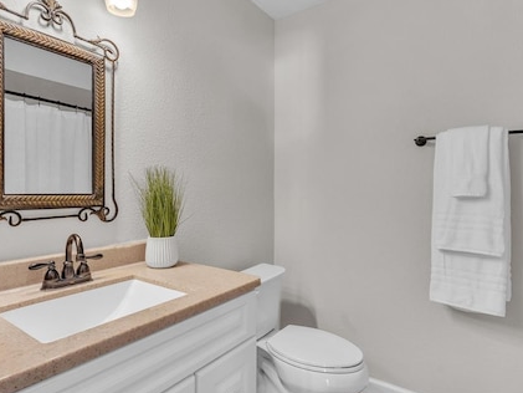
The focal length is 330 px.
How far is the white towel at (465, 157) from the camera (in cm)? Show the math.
Opposite edges: (463, 127), (462, 198)
Actual size ≈ 32.9 cm
Size in pixels = √((463 - 462)² + (198 - 127)²) = 71 px
Distance = focal length × actual size / size in pixels = 330 × 32.9 / 71 = 152.9 cm
